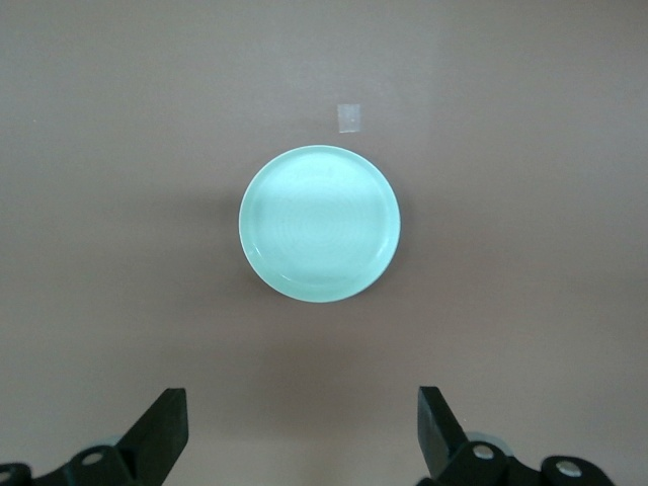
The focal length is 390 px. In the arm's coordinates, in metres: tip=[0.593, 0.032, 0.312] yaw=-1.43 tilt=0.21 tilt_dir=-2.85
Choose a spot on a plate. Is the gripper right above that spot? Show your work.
Plate: at (320, 217)
Where the gripper would land: (309, 222)
Gap right in the picture ~ 0.013 m
Gap up in the picture ~ 0.007 m
Picture right, in the arm's axes = (cos(yaw), sin(yaw)) = (cos(-1.43), sin(-1.43)) = (0.140, -0.990)
Picture up, in the arm's axes = (-sin(yaw), cos(yaw)) = (0.990, 0.140)
Move = gap right * picture right + gap up * picture up = 0.013 * (0.140, -0.990) + 0.007 * (0.990, 0.140) = (0.009, -0.012) m
Goal = tip + move = (0.593, 0.032) + (0.009, -0.012) = (0.602, 0.020) m
Distance to move = sqrt(0.009**2 + (-0.012)**2) = 0.015 m
Lined up (within 0.02 m)? 0.015 < 0.02, so yes
